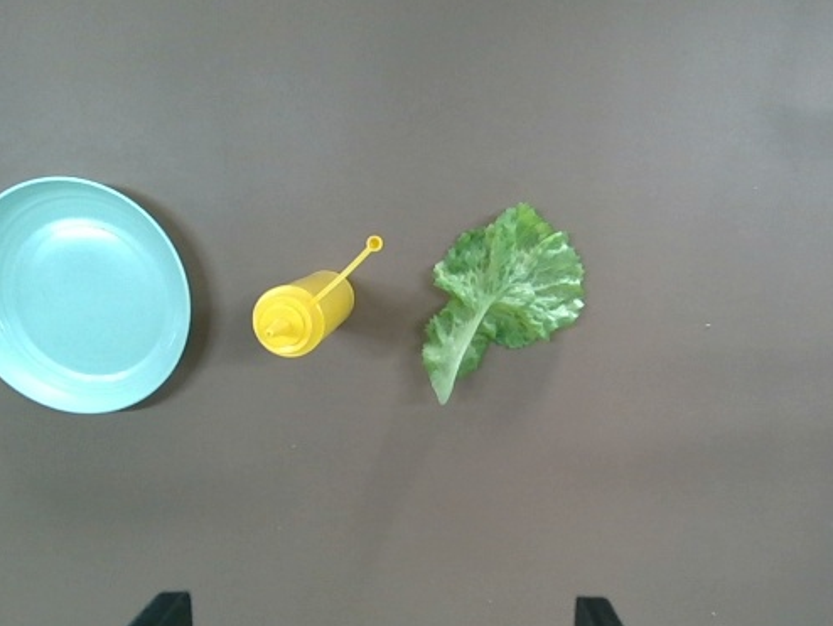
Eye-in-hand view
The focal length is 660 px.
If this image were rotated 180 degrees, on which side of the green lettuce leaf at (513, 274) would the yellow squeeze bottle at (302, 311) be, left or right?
right
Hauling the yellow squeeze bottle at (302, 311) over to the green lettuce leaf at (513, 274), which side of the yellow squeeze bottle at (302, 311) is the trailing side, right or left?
left
